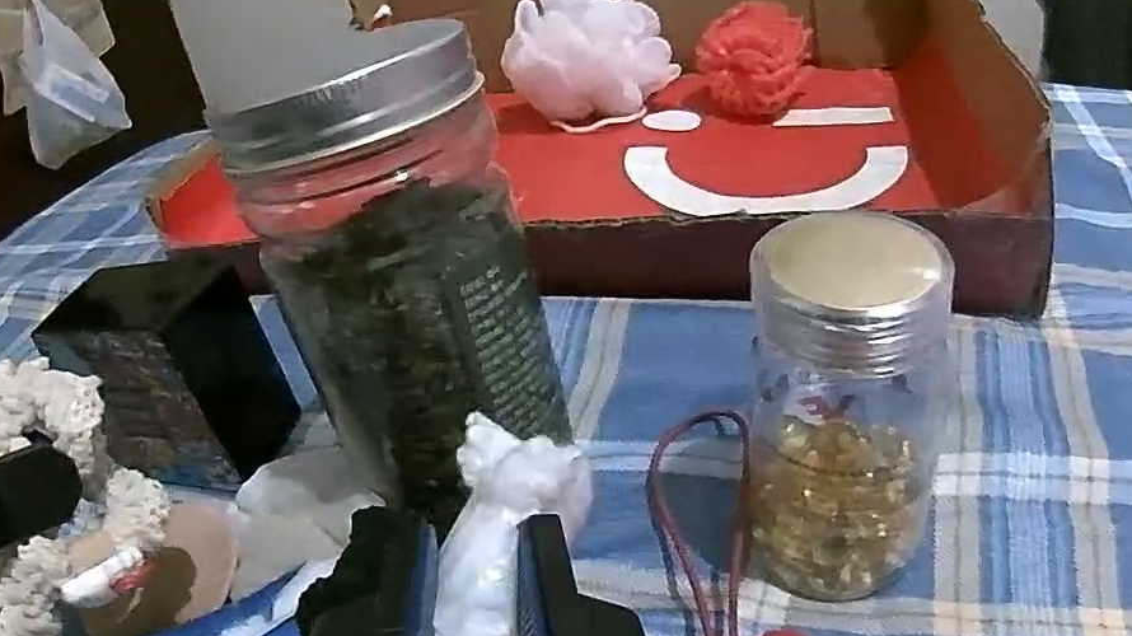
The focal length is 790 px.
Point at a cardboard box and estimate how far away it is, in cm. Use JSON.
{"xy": [683, 227], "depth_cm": 23.2}
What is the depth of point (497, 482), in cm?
12.8
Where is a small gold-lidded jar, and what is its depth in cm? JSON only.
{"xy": [854, 347], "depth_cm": 12.4}
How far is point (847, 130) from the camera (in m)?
0.349
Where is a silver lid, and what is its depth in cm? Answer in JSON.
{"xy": [401, 78], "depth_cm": 13.1}
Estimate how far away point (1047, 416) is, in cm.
17.5
